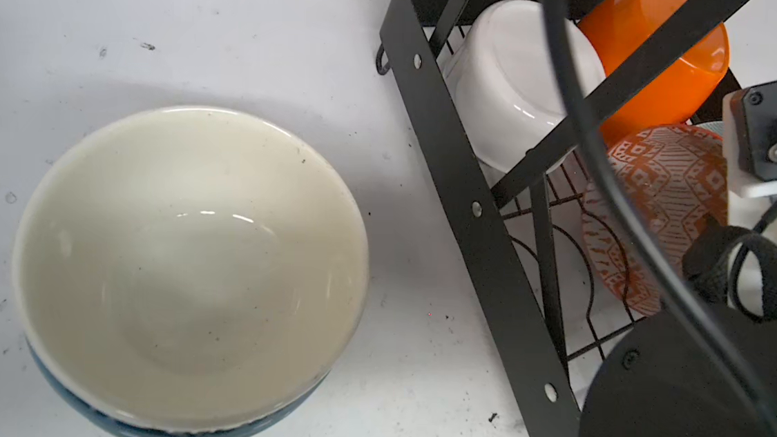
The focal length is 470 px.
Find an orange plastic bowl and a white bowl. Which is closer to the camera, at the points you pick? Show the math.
Orange plastic bowl: at (646, 0), depth ≈ 32.1 cm
White bowl: at (190, 244), depth ≈ 21.3 cm
Compare the depths: 21.3 < 32.1
Closer: white bowl
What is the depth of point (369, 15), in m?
0.362
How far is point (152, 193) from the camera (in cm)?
19.2
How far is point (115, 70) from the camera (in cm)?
27.3
